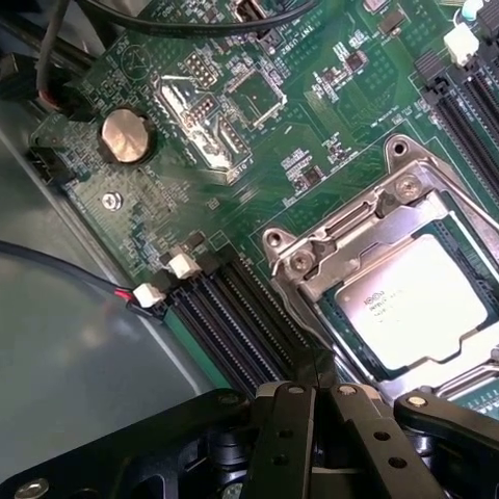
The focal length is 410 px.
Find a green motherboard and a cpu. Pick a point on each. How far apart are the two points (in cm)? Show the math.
Green motherboard: at (292, 115), depth ≈ 14.8 cm
Cpu: at (421, 303), depth ≈ 14.6 cm
Offset in the image plane ≈ 8.2 cm
Depth offset = 14.8 - 14.6 = 0.2 cm
Straight-line distance = √(offset in the image plane² + depth offset²) = √(8.2² + 0.2²) = 8.2 cm
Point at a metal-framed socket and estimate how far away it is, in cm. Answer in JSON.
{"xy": [307, 260], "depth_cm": 15.3}
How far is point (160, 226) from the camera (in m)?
0.169
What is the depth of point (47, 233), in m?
0.159
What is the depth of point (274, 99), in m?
0.148
